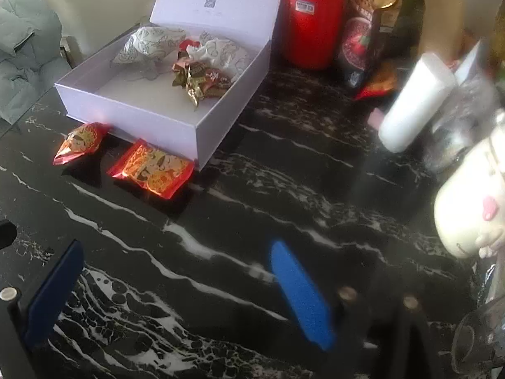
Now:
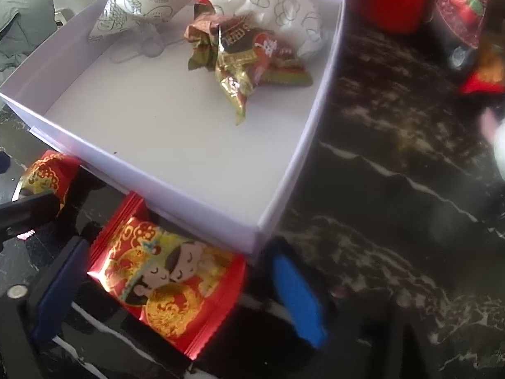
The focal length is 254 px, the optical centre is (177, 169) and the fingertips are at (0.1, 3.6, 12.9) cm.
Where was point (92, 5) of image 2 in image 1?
[116, 43]
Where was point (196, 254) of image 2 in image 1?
[171, 159]
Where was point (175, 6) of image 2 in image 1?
[167, 51]
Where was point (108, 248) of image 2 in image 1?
[128, 159]
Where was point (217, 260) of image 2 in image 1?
[181, 163]
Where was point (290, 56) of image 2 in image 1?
[226, 82]
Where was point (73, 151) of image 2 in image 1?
[107, 118]
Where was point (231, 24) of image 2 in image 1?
[196, 64]
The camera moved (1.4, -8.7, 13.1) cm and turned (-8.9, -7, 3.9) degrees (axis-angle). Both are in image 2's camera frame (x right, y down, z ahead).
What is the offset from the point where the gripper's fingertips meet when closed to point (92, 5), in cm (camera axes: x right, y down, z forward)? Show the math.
In image 1: (116, 43)
Lens distortion: too large to triangulate
Depth by eye: about 20.6 cm
Right of the camera: about -8.6 cm
Down from the camera: about -16.5 cm
Offset = (right, down, depth) - fingertips = (-8.6, -16.5, 20.6) - (0.1, 3.6, 12.9) = (-8.7, -20.1, 7.7) cm
Between the fingers? no
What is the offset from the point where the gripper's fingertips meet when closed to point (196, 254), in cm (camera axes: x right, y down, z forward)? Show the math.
In image 1: (171, 159)
Lens distortion: small
Corrected for the turn = (171, 159) rotated by (8.9, 7, -3.9) degrees = (200, 118)
Shift in y = 118 - 254 = -136 px
Pixels from centre = 118 - 169 = -51 px
Depth = (focal length * move down - pixels from centre * move ahead) / shift = (254 * (-8.7) - (-51) * 13.1) / (-136) = (-2209.8 - (-668.1)) / (-136) = -1541.7 / (-136) = 11.3 cm
Right of the camera: about 0.9 cm
Down from the camera: about 4.0 cm
Offset = (right, down, depth) - fingertips = (0.9, 4.0, 11.3) - (0.1, 3.6, 12.9) = (0.8, 0.4, -1.6) cm
Between the fingers? yes
